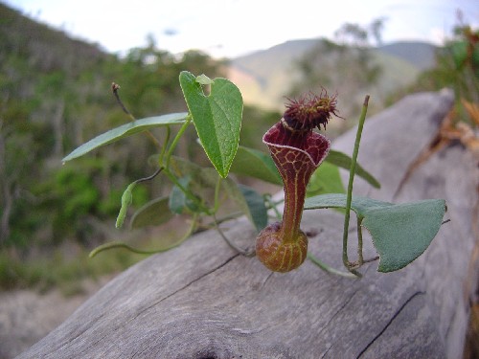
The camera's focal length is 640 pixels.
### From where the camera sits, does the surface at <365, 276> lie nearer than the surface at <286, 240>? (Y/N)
N

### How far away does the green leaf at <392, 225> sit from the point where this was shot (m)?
The green leaf at <392, 225> lies at roughly 0.142m from the camera.

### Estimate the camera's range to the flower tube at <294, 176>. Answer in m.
The range from the camera to the flower tube at <294, 176> is 0.149m.

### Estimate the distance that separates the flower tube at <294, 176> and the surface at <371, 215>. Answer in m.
distance from the flower tube at <294, 176> to the surface at <371, 215> is roughly 0.020m

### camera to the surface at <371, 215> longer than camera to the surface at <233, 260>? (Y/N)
N

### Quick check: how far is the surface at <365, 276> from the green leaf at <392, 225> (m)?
The distance separating the surface at <365, 276> and the green leaf at <392, 225> is roughly 0.051m.

